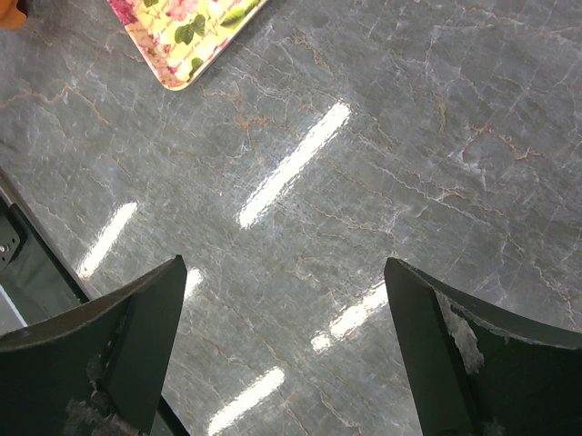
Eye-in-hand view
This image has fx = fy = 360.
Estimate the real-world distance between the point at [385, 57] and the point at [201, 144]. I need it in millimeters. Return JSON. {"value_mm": 179}
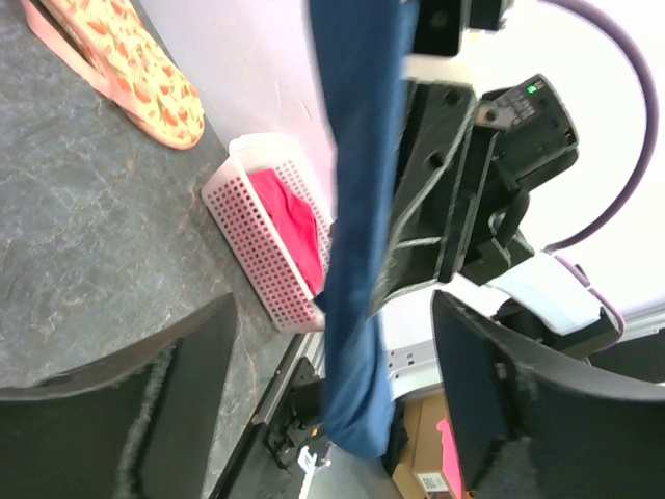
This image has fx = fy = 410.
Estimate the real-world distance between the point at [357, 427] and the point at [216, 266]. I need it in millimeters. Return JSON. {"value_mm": 508}
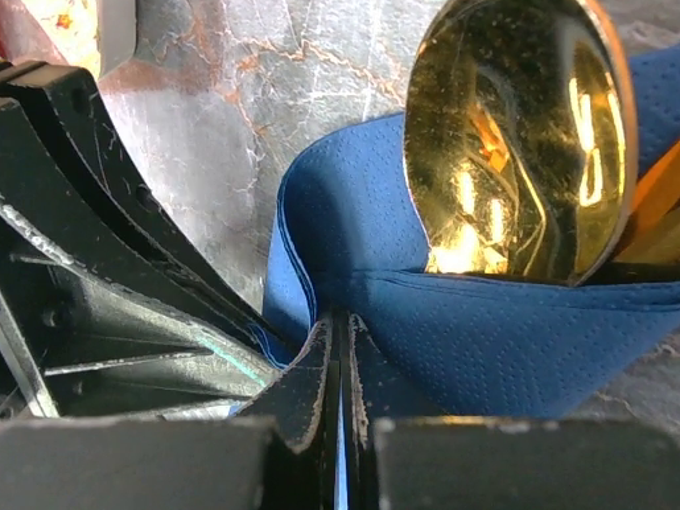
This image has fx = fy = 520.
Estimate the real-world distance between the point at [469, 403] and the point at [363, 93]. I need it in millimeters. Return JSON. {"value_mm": 73}
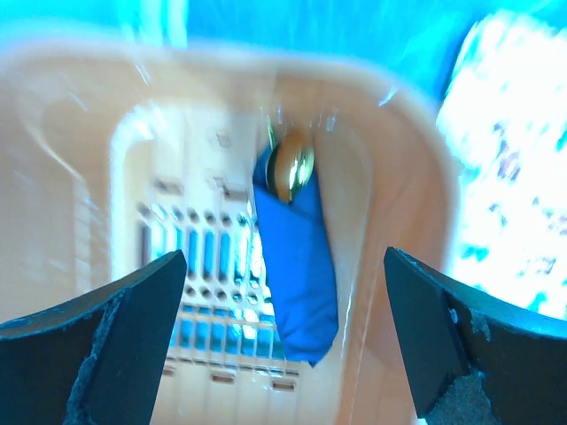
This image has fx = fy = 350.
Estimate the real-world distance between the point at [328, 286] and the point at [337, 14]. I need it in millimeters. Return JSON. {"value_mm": 245}
